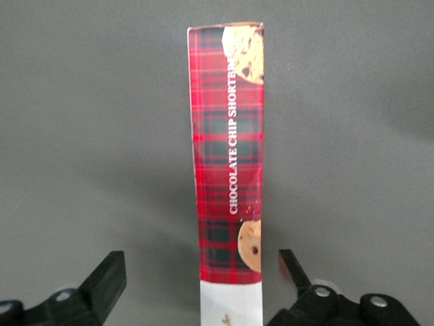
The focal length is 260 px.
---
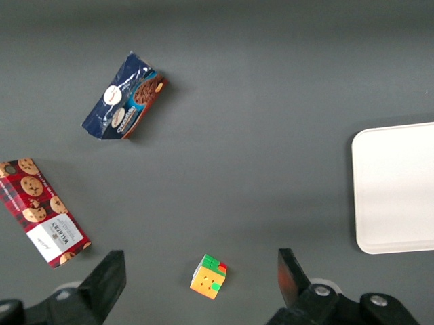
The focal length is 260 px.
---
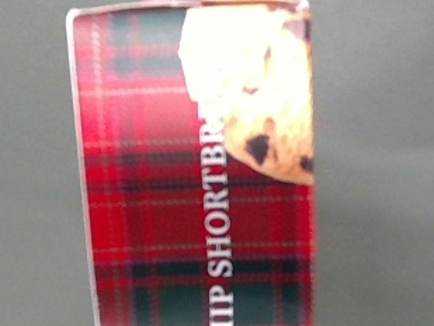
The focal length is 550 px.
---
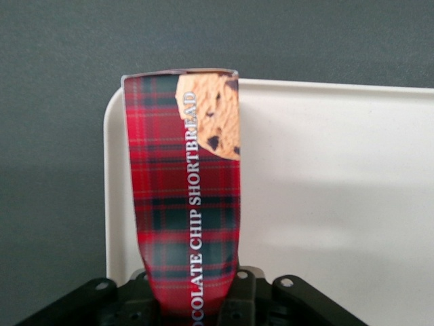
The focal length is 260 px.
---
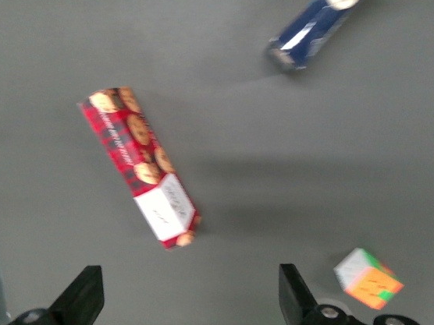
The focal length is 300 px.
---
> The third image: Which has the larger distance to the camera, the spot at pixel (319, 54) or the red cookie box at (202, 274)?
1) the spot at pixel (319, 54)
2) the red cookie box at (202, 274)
1
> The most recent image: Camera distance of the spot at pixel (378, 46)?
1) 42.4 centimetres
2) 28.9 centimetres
1
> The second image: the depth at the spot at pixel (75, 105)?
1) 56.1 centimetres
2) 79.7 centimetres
1
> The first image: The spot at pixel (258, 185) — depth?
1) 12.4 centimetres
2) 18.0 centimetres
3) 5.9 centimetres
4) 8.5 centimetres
2
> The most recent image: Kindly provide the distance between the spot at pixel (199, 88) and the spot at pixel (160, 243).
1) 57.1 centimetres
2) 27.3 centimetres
2
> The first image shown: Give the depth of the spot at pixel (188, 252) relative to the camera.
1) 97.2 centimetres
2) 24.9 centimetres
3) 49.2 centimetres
2
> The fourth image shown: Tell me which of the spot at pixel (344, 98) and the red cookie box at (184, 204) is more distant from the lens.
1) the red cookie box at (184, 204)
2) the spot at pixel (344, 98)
2
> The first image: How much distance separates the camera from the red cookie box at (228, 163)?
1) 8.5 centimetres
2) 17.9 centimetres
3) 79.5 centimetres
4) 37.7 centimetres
2
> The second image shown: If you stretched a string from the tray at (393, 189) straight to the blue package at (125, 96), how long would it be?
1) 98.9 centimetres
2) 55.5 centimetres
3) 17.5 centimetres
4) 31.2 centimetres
2
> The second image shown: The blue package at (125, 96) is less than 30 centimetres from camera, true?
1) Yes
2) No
2
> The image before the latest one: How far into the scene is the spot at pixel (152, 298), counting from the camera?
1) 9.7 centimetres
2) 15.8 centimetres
1
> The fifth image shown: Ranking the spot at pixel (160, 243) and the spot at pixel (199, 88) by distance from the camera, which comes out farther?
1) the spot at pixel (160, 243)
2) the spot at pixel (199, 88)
1
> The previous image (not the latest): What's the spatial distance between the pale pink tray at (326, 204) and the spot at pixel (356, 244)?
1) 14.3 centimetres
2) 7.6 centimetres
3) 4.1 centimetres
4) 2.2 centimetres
3
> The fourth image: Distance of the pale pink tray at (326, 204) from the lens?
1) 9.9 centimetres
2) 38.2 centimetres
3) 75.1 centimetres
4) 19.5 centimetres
4
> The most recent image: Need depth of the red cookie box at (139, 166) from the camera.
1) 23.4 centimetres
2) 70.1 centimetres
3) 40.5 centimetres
3
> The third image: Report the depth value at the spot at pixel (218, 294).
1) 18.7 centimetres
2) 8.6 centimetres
2
